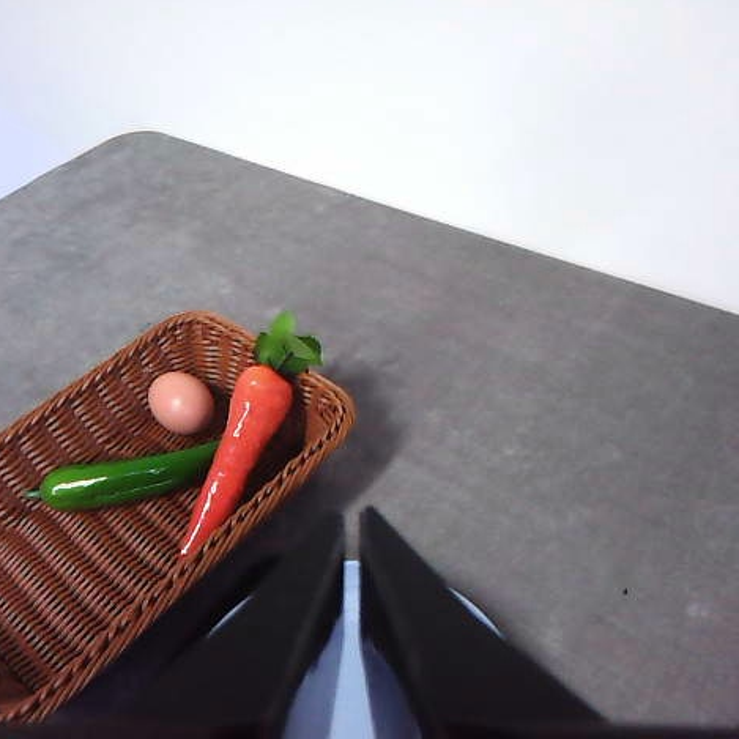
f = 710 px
Input: Which sits closer to the frame's left border: the green pepper located at (81, 486) or the red-orange carrot located at (263, 393)?
Options: the green pepper | the red-orange carrot
Output: the green pepper
Input: Is a left pan the correct fix for the green pepper located at (81, 486) being off-centre?
Options: no | yes
Output: yes
